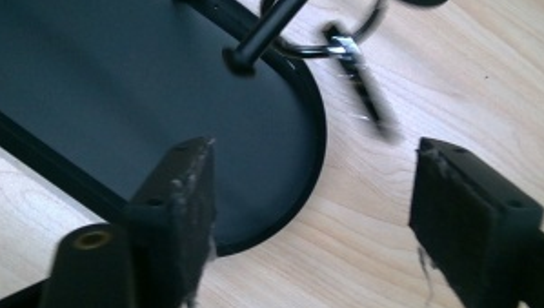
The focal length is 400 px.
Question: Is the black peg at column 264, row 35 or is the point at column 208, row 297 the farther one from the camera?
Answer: the point at column 208, row 297

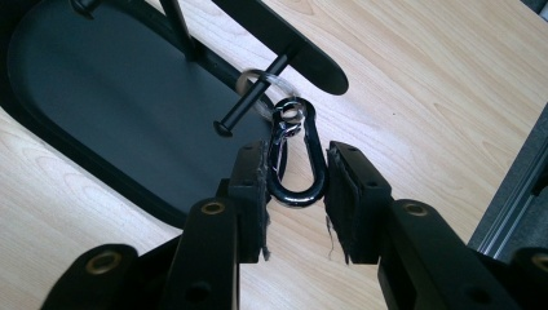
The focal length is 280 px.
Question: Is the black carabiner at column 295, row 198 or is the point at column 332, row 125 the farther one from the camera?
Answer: the point at column 332, row 125

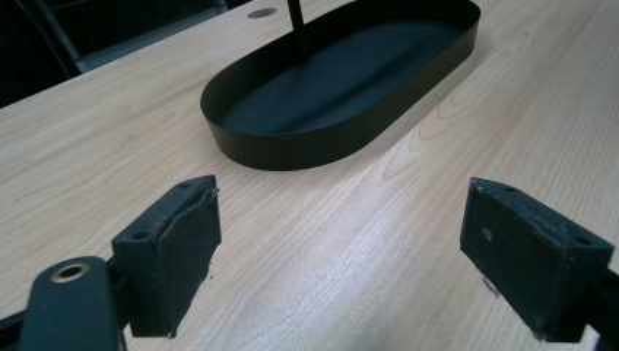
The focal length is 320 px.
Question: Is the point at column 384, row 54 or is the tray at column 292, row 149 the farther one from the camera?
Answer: the point at column 384, row 54

